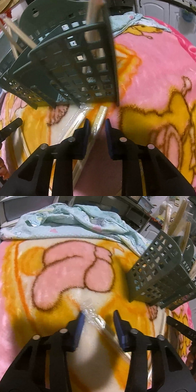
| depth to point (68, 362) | 83 mm. |
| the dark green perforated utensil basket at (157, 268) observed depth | 109 mm. |
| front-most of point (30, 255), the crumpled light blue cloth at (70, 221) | Point (30, 255). |
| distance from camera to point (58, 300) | 114 mm. |
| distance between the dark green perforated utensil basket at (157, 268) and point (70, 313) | 135 mm. |
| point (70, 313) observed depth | 113 mm. |
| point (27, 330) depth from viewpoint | 81 mm. |
